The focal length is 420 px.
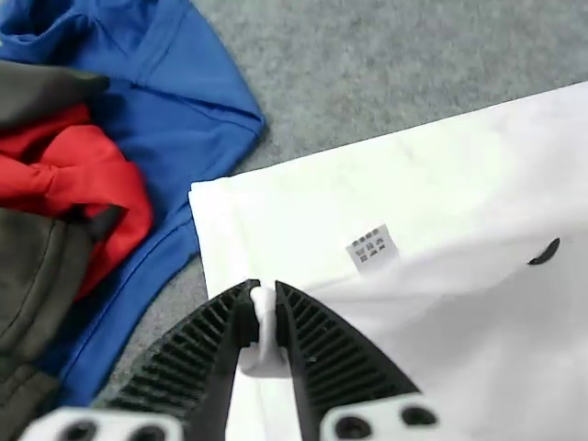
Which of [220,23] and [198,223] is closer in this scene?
[198,223]

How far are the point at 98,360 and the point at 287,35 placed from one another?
0.206m

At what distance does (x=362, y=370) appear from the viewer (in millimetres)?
88

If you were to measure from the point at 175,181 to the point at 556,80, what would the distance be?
0.693 ft

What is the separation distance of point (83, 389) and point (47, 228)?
0.077 m

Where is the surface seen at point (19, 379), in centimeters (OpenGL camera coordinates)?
(-11.3, -7.0, -17.8)

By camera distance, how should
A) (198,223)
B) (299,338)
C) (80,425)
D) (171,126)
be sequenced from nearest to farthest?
1. (80,425)
2. (299,338)
3. (198,223)
4. (171,126)

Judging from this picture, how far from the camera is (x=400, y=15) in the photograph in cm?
24.8

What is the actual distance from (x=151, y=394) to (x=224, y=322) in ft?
0.095

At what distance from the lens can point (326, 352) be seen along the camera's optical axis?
94mm

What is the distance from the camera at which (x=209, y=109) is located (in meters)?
0.236

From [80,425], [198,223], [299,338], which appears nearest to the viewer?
[80,425]

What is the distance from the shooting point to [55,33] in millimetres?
243

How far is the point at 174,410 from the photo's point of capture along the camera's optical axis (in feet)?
0.256

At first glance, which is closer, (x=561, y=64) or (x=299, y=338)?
(x=299, y=338)

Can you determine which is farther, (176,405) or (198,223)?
(198,223)

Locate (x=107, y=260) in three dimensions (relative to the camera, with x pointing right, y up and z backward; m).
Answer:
(-0.089, -0.022, -0.212)

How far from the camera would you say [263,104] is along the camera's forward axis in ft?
0.784

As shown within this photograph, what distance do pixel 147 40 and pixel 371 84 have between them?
0.452 ft

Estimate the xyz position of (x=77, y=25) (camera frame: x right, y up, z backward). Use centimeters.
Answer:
(-12.6, 11.7, -25.5)

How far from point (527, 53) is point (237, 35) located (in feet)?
0.544

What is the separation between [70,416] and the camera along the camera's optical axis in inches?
2.85

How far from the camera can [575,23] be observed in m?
0.232
